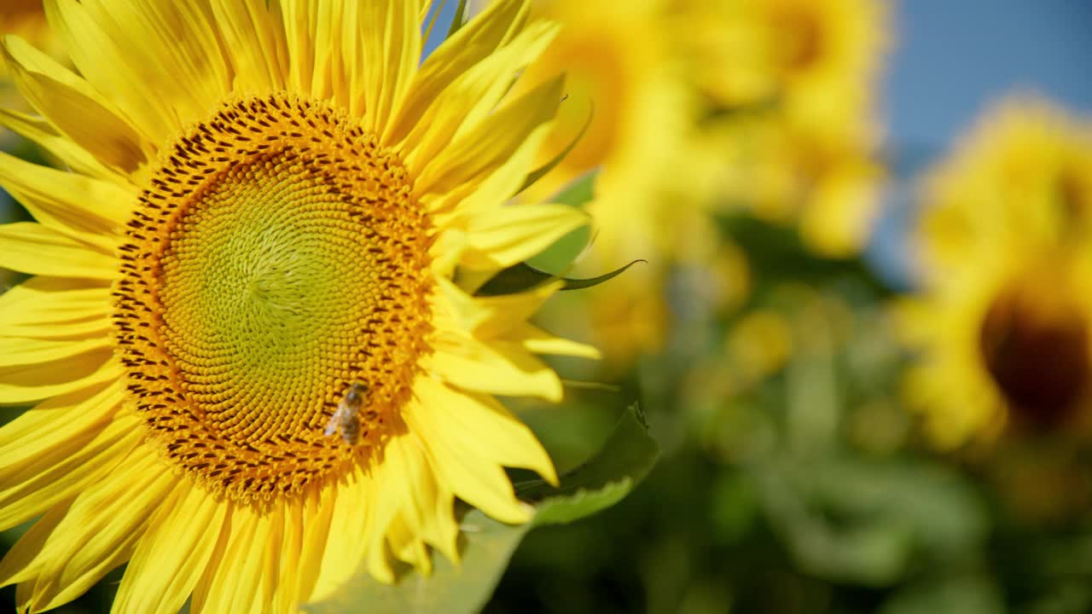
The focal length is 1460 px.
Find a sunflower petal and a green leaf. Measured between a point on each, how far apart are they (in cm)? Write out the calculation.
Sunflower petal: pixel (480, 117), depth ≈ 31.5 cm
Green leaf: pixel (499, 536), depth ≈ 30.6 cm
Difference across the image ≈ 8.9 cm
Depth difference = 31.5 - 30.6 = 0.9 cm
Total distance = √(difference across the image² + depth difference²) = √(8.9² + 0.9²) = 8.9 cm
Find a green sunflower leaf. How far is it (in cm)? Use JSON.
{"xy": [539, 278], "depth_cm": 31.8}
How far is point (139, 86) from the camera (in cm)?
34.2
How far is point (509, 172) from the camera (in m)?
0.31
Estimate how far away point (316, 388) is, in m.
0.34
